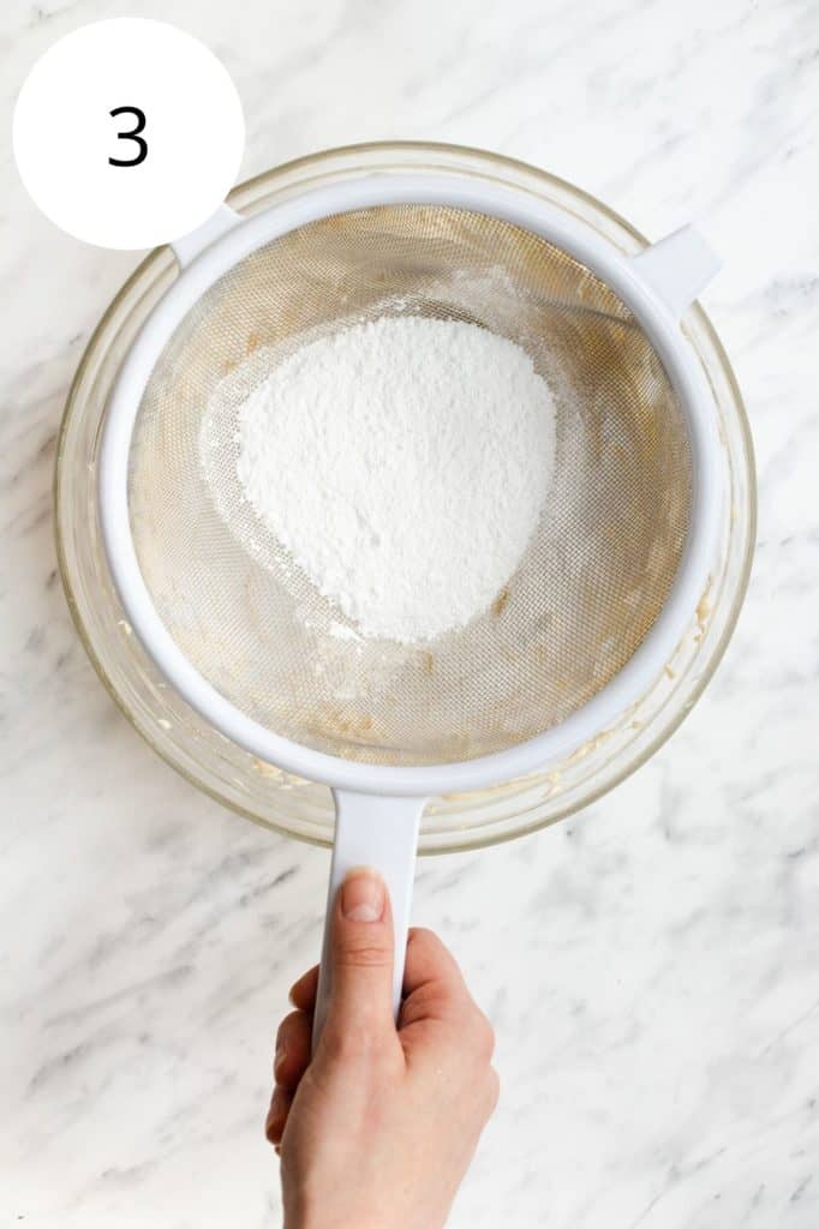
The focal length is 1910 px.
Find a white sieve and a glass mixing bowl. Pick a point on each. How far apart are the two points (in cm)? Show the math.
White sieve: at (567, 571), depth: about 69.9 cm
Glass mixing bowl: at (262, 777), depth: about 70.2 cm
Gap across the image: about 13.5 cm
Depth gap = 70.2 - 69.9 = 0.3 cm
Straight-line distance = sqrt(gap across the image^2 + depth gap^2) = sqrt(13.5^2 + 0.3^2) = 13.5 cm
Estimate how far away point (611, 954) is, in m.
0.733
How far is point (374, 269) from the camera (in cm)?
69.9
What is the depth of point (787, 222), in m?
0.711
